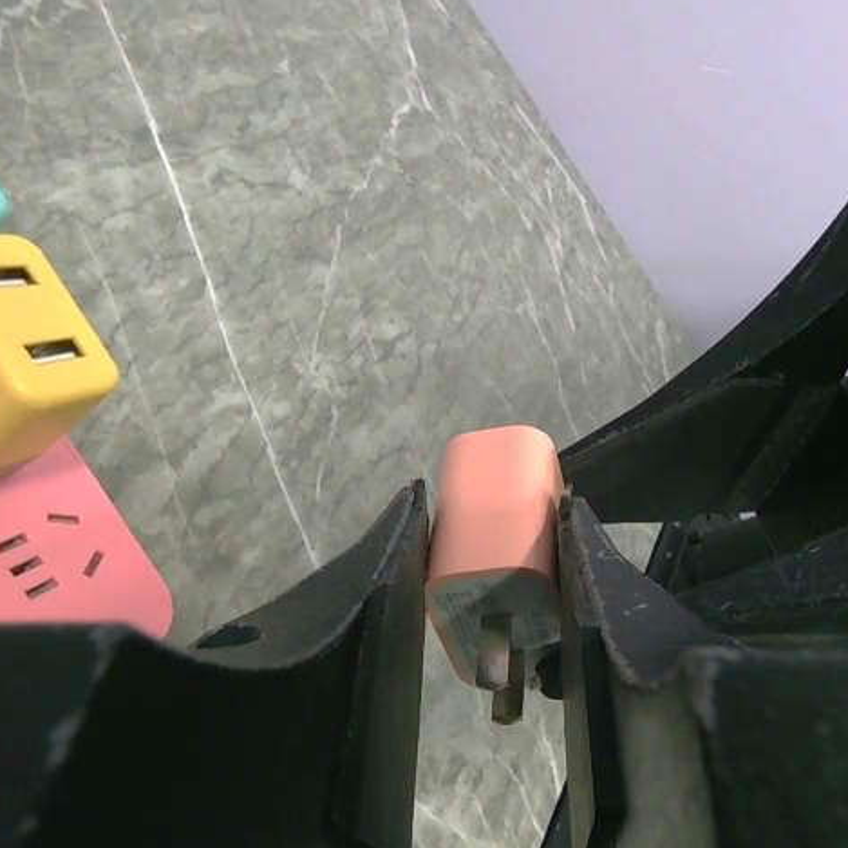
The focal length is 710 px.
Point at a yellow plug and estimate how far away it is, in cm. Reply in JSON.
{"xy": [33, 364], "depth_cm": 14.0}
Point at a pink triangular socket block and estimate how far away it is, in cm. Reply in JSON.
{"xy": [49, 554], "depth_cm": 17.0}
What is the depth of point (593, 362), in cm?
50.4
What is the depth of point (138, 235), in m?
0.264
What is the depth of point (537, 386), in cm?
43.5
